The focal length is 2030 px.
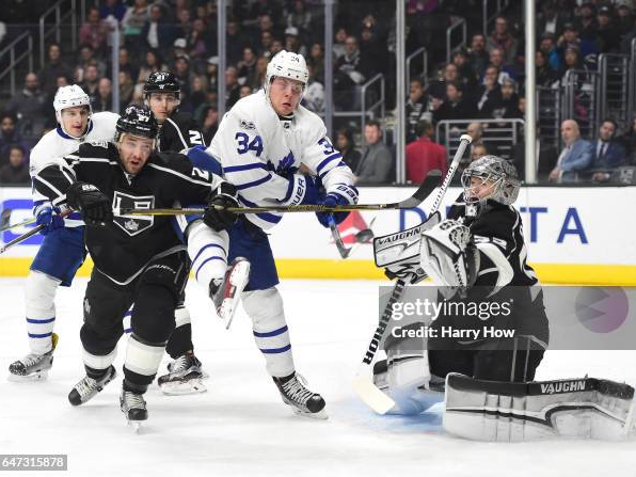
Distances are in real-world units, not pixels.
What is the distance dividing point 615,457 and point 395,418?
3.45ft

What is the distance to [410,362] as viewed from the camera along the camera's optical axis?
20.8 feet

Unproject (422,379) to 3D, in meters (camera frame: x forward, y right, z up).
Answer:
(6.28, 0.32, -0.44)

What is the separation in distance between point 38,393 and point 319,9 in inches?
311

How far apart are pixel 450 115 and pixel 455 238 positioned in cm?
860

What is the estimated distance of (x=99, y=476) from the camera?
5187 millimetres

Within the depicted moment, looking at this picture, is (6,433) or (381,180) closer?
(6,433)

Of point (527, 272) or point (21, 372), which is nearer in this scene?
point (527, 272)

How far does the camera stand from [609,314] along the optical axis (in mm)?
10687

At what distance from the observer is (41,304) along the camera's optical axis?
759 cm

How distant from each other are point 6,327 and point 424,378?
4089mm

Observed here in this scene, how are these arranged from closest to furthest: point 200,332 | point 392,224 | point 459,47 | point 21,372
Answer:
point 21,372, point 200,332, point 392,224, point 459,47

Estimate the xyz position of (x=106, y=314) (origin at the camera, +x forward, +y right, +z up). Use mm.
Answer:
(6303, -658, -235)

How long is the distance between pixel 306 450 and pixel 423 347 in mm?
770

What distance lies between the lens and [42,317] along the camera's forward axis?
7635 mm

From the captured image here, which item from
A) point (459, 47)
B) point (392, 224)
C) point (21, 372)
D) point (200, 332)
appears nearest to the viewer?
point (21, 372)

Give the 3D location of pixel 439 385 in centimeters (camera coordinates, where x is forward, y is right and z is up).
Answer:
(627, 37, -46)

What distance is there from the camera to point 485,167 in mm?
5961

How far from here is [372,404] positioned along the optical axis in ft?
20.8

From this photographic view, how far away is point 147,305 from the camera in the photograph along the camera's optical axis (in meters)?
5.94

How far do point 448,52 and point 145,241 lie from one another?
913 cm

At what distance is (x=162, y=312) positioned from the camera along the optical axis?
5.94 m
